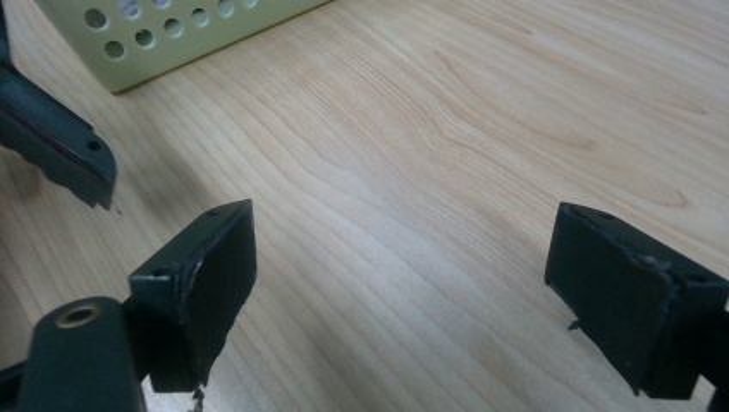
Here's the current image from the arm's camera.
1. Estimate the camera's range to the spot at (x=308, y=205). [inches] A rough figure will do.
6 in.
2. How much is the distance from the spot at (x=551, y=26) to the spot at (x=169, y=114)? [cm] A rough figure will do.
23 cm.
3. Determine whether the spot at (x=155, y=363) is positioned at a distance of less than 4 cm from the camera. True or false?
False.
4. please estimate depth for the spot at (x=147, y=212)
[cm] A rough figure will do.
15 cm.
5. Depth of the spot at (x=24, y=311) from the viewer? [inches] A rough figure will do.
5 in.
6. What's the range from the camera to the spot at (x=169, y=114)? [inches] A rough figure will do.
7 in.
